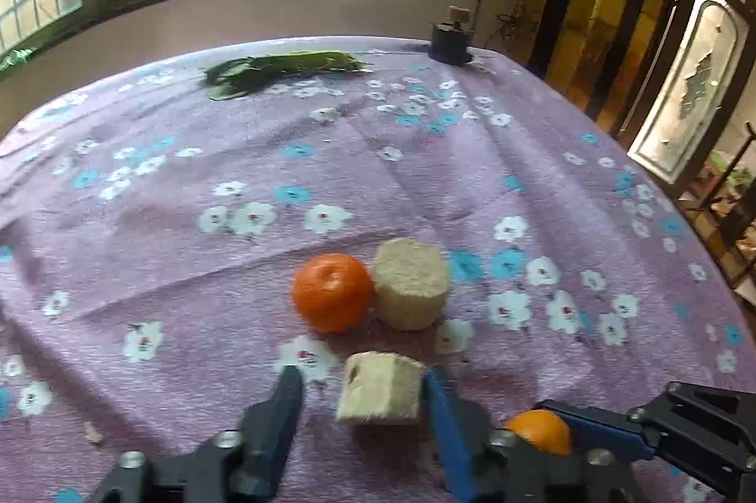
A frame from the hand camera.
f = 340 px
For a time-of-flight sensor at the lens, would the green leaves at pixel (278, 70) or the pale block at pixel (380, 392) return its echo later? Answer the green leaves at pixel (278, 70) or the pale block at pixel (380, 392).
the green leaves

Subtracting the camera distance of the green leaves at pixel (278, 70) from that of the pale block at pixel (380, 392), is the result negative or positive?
negative

